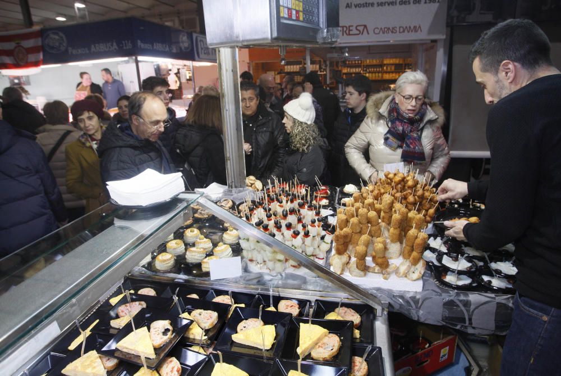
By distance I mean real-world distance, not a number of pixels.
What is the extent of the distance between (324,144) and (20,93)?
214 inches

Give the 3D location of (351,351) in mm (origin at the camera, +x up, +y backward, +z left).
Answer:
(-767, -1584, -333)

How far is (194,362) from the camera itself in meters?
1.59

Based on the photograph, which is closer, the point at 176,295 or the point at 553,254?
the point at 553,254

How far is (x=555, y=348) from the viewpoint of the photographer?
166 cm

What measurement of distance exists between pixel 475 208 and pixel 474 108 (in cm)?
345

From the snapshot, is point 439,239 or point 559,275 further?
point 439,239

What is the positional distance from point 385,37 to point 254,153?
320 centimetres

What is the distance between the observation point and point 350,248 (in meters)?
2.40

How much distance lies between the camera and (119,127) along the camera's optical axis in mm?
2918

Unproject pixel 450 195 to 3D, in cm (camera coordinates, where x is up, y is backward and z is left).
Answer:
(-6, -263, -133)

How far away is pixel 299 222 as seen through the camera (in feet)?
9.20

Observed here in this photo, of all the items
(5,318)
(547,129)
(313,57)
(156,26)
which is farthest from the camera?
(313,57)

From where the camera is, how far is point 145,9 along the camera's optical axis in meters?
12.7

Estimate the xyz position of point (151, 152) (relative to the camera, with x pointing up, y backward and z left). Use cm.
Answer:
(32, -301, 115)

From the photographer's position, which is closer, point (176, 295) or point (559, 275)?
point (559, 275)

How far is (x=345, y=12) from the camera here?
5.62 meters

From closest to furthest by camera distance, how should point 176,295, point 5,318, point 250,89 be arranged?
point 5,318 < point 176,295 < point 250,89

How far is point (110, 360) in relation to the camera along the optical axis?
1.58 m

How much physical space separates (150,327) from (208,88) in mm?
4057

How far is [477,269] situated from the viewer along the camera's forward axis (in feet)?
7.02

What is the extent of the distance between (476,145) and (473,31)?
1829 mm

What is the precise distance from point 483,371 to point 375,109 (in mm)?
2596
